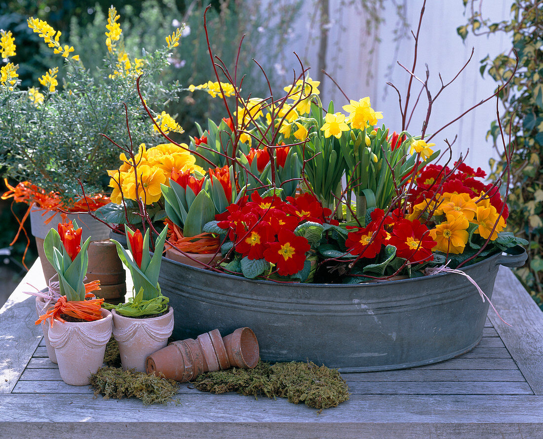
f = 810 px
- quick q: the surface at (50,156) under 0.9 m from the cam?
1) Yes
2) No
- 2) No
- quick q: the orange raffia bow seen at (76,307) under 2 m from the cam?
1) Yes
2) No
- 1) Yes
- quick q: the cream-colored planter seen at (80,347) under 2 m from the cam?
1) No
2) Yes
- 2) Yes
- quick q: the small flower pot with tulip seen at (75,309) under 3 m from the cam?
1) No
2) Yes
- 2) Yes
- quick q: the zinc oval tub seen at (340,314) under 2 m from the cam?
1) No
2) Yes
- 2) Yes
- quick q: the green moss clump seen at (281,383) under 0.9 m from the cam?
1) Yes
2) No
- 2) No
